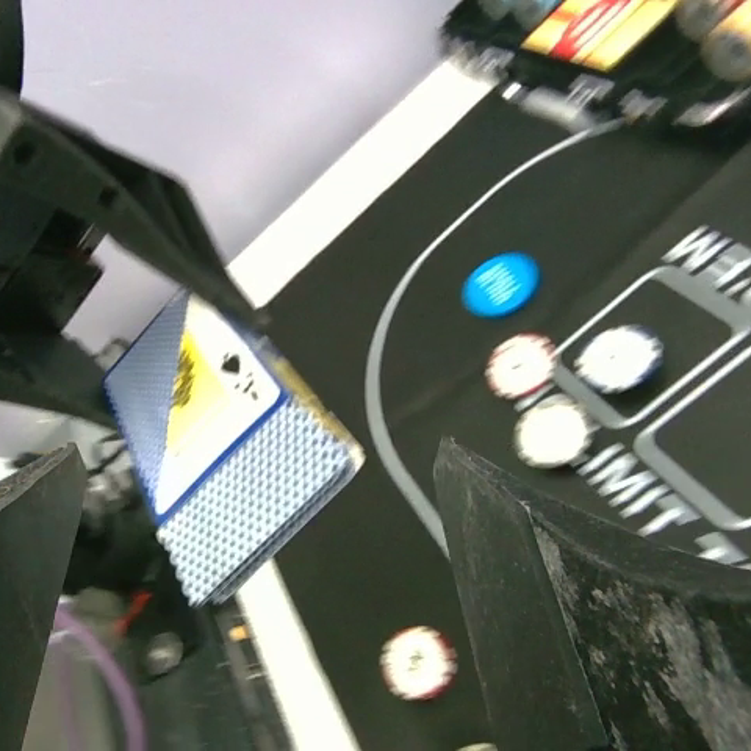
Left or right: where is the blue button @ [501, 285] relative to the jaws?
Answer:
right
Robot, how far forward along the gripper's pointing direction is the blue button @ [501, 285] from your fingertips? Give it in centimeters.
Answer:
26.3
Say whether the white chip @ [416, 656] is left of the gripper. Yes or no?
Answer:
no
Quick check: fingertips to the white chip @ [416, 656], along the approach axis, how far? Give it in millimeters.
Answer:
29
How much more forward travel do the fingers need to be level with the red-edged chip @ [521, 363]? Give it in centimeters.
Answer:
19.4
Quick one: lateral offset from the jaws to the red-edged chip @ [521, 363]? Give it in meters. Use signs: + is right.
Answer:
0.169
